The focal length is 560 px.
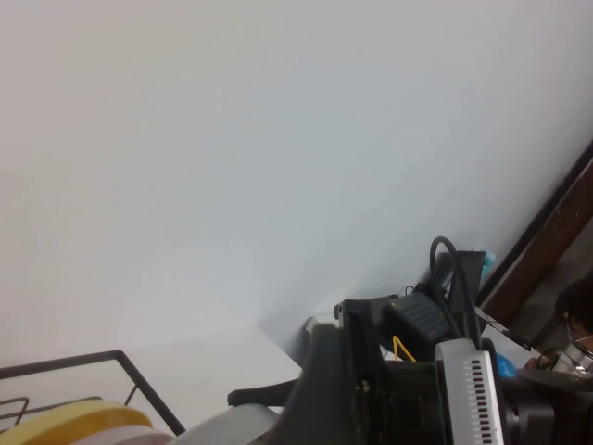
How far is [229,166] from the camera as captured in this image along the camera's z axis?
681mm

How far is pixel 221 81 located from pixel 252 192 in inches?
6.83

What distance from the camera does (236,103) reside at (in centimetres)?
63.8

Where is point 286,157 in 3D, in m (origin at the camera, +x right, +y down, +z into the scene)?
(-0.008, -0.098, 0.752)

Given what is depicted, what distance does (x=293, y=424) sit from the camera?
0.244 ft

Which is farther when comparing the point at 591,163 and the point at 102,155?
the point at 591,163

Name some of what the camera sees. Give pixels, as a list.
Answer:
- rack wire [92,358]

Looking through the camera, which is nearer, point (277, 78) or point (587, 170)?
point (277, 78)

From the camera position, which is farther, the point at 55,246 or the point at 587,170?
the point at 587,170

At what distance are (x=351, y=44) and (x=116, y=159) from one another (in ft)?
1.14

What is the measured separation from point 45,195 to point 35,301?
124 millimetres

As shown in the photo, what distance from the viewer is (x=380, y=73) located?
0.80m

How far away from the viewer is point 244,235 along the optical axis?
2.537ft

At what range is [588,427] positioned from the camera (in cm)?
37.0

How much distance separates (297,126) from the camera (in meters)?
0.74

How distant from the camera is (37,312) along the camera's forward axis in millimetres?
588

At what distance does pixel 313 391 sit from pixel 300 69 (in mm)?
641

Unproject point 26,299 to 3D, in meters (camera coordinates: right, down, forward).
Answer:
(-0.268, 0.070, 0.569)
